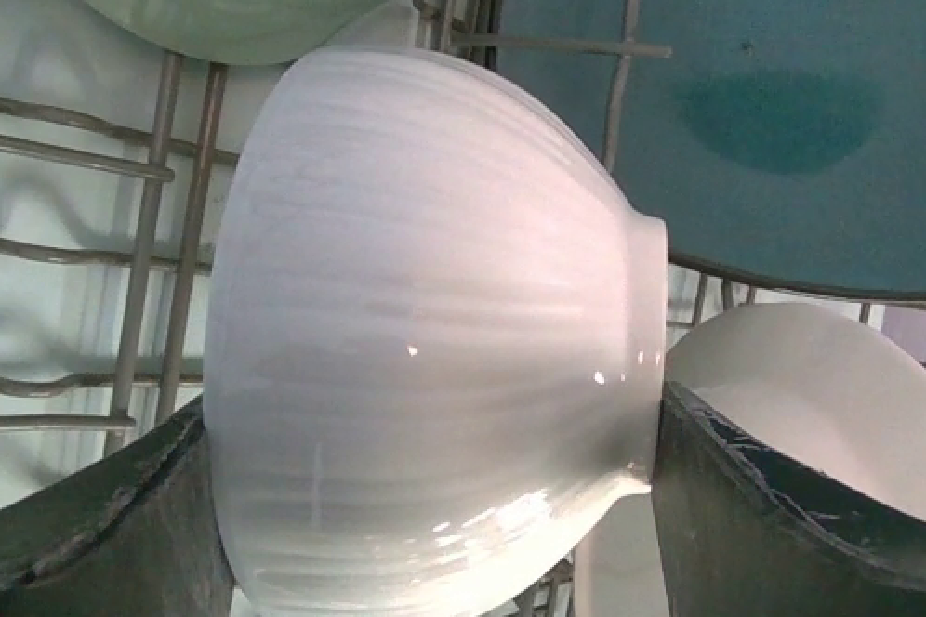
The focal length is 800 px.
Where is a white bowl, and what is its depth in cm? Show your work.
Pixel: (439, 305)
Edge pixels: (206, 338), (660, 351)
Size in the image = sqrt((660 - 206)**2 + (351 - 338)**2) = 454 px
Actual size ~ 7.1 cm
Distance = focal length * actual size / size in the image = 800 * 7.1 / 454 = 12.5 cm
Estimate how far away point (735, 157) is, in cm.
24.9
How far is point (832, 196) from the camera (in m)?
0.253
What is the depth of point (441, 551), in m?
0.123
